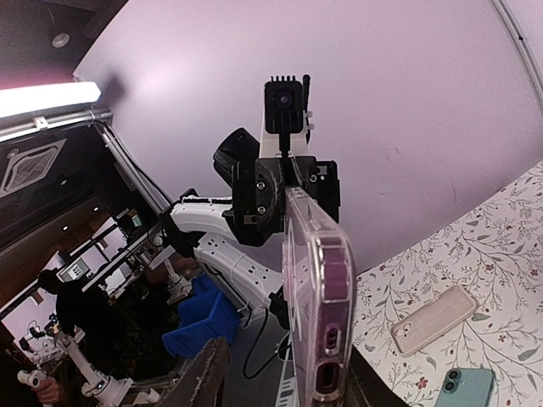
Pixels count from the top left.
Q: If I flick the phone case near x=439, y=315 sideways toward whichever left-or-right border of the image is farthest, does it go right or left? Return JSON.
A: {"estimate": "left"}
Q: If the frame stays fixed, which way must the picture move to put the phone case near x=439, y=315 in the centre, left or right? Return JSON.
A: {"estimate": "left"}
